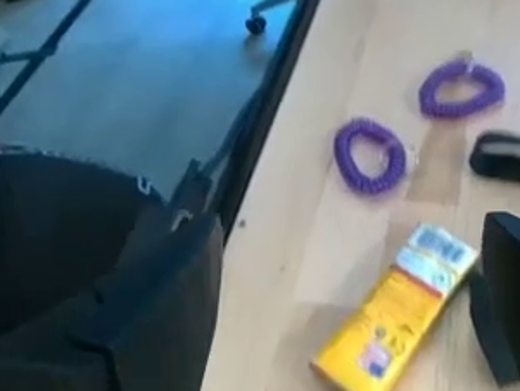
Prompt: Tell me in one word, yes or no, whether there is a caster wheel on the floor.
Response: Yes

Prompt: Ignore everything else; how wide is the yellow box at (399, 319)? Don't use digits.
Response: Three centimetres

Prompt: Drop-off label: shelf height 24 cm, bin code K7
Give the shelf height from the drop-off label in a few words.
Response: 24 cm

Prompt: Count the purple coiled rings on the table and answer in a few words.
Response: Two purple rings

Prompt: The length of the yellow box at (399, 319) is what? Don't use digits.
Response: Ten centimetres

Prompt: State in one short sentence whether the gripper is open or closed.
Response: The gripper is open.

